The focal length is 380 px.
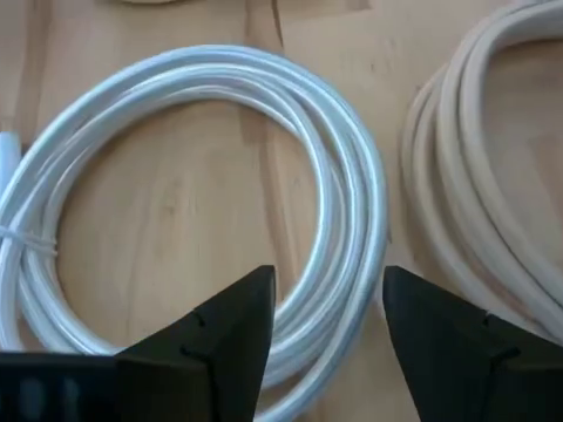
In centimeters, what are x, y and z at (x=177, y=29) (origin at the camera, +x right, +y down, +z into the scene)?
(-5.8, -10.1, 21.3)

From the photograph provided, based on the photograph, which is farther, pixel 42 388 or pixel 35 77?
pixel 35 77

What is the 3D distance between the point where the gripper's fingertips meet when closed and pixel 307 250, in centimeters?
4.6

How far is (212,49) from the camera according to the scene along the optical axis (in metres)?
0.163

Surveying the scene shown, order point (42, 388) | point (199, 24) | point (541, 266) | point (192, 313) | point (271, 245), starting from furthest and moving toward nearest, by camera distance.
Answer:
point (199, 24)
point (271, 245)
point (541, 266)
point (192, 313)
point (42, 388)

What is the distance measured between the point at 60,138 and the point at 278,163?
9.3cm

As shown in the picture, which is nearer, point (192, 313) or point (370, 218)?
point (192, 313)

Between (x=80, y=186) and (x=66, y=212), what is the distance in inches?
0.54

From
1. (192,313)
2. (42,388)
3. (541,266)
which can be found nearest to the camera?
(42,388)

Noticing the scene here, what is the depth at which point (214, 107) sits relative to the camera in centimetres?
18.7

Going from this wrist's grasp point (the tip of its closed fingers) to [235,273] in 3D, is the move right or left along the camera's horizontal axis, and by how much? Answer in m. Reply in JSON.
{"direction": "left", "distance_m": 0.031}

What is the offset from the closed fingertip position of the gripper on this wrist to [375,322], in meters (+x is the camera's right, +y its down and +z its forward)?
(0.025, 0.023, 0.036)

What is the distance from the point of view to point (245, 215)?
165 mm

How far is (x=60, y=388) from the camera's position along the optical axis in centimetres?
3.6

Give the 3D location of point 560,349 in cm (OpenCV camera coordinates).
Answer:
(4.5, 2.2, 6.0)

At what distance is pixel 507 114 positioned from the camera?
17.3cm

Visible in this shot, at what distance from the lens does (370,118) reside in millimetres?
179

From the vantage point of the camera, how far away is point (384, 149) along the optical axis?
17.3 centimetres

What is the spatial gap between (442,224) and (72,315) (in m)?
0.141

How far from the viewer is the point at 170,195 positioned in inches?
6.78

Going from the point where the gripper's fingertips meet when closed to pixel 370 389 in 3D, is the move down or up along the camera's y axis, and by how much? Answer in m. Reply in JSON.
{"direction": "down", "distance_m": 0.045}

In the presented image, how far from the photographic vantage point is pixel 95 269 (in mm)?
163

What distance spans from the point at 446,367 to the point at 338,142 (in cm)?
9.2

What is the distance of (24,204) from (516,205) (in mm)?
200

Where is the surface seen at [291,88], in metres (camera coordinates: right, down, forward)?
(0.004, -0.050, 0.155)

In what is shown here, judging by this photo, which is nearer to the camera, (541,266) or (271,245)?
(541,266)

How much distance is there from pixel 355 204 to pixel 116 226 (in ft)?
0.347
